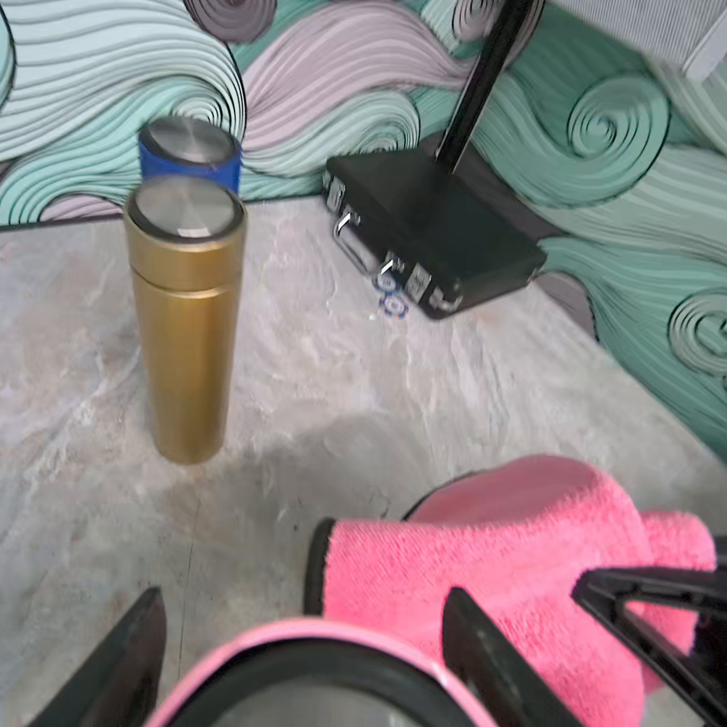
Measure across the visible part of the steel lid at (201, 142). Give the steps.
Physical size ≈ 5.8 cm
Edge pixels: (141, 131), (237, 150)
Apparent size = √((237 − 141)² + (150 − 131)²) = 98 px
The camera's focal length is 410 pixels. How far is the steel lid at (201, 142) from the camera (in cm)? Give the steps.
Distance = focal length × physical size ÷ apparent size = 410 × 5.8 ÷ 98 = 24.3 cm
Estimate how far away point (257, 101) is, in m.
0.571
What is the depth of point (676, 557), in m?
0.136
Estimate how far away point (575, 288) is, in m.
0.675
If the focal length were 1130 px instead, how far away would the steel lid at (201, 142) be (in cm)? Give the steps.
Distance = focal length × physical size ÷ apparent size = 1130 × 5.8 ÷ 98 = 66.9 cm
